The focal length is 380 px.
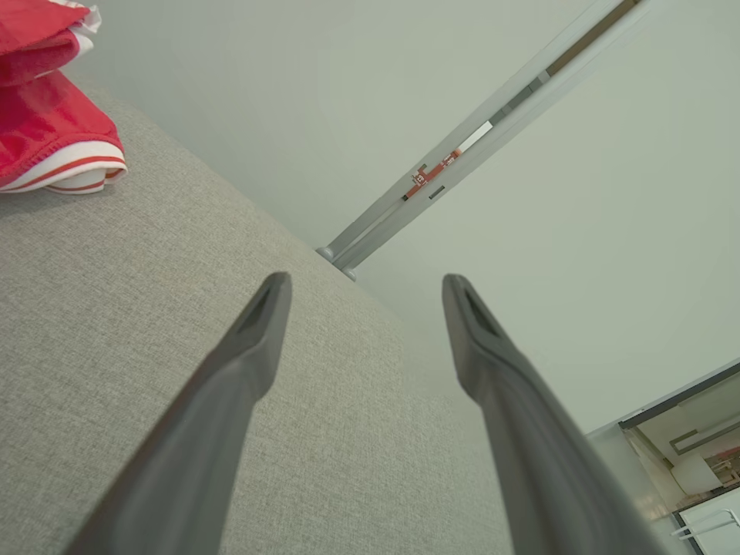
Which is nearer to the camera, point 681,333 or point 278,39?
point 278,39

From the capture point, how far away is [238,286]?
301 mm

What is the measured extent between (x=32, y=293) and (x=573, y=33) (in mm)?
755

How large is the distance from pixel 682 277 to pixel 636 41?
535mm

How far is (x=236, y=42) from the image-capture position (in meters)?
0.572

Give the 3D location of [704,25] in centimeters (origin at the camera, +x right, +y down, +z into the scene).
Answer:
(54.0, -40.7, 58.5)

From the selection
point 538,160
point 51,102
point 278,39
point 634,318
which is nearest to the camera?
point 51,102

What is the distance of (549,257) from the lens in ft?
2.656

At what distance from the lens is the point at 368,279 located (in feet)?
2.717

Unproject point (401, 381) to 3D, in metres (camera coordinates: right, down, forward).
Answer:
(0.033, 0.110, 0.404)

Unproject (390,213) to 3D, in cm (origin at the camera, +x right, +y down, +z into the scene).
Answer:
(4.2, -12.7, 74.8)

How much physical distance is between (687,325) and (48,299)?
1.207m

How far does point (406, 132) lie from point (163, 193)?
0.470 metres

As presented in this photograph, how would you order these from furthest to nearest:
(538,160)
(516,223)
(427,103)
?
1. (516,223)
2. (538,160)
3. (427,103)

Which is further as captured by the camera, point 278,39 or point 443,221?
point 443,221

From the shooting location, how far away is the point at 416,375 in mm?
445

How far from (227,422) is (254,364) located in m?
0.014

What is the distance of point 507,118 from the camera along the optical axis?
0.654m

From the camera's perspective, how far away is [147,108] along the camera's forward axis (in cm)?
61.6

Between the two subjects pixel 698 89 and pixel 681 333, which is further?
pixel 681 333

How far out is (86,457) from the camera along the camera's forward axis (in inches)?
6.42

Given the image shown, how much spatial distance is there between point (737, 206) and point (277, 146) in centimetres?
91.9

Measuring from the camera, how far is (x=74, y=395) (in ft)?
0.566
